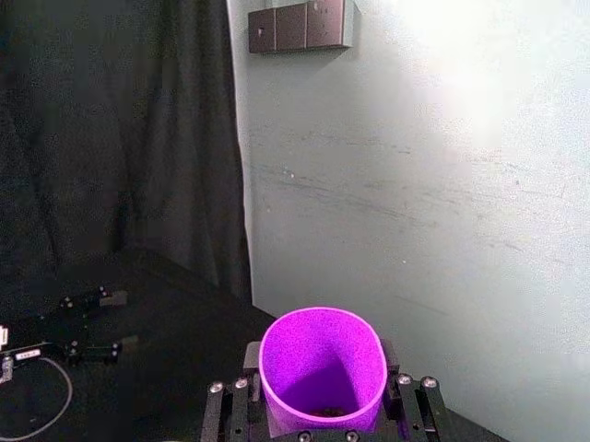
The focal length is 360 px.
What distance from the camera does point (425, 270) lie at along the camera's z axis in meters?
0.75

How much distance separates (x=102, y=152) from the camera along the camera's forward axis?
0.83 meters

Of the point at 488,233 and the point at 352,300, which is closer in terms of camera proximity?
the point at 488,233

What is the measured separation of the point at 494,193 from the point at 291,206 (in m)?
0.48

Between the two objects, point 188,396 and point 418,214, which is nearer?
point 188,396

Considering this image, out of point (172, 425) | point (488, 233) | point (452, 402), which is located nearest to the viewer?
point (172, 425)

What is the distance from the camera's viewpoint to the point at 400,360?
853mm

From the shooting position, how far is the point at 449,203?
686 millimetres

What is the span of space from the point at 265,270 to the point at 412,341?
461mm

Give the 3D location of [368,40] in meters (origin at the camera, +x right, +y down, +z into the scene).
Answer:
(0.145, -0.356, 0.710)

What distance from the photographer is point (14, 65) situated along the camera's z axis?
69.4cm

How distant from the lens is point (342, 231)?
2.834 feet

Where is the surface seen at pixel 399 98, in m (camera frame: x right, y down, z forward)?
(0.203, -0.237, 0.699)

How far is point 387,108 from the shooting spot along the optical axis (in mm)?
718

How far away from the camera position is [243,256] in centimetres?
104.9

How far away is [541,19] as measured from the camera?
1.750 ft

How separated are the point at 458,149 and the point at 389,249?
9.98 inches

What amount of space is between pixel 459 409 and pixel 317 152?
0.65 meters

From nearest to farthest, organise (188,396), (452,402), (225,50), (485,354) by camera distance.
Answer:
1. (188,396)
2. (485,354)
3. (452,402)
4. (225,50)

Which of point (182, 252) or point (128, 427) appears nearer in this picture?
point (128, 427)

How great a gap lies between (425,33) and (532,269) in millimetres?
455

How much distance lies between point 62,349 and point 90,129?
56.2 centimetres

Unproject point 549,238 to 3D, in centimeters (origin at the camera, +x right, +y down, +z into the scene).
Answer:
(42.2, 2.9, 59.5)
